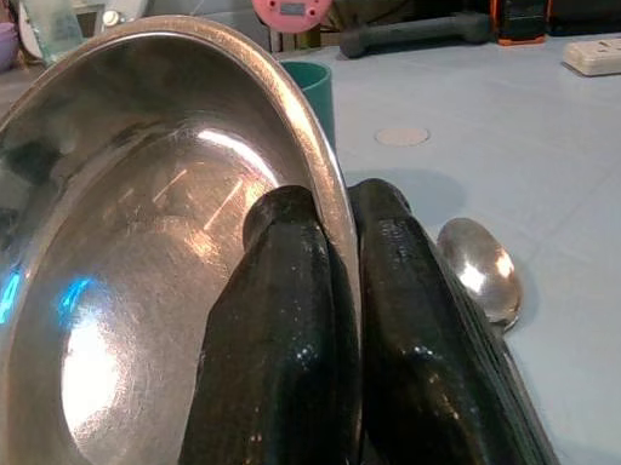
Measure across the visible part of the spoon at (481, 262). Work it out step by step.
Real size ≈ 6.3 cm
Edges: (450, 219), (518, 313)
Apparent size = sqrt((518 - 450)^2 + (313 - 219)^2) = 116 px
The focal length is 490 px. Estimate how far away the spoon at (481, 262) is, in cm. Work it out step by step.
Distance = focal length * real size / apparent size = 490 * 6.3 / 116 = 26.6 cm
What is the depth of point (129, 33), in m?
0.133
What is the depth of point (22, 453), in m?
0.147
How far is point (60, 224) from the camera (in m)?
0.173
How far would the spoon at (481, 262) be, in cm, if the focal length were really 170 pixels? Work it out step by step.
Distance = focal length * real size / apparent size = 170 * 6.3 / 116 = 9.2 cm
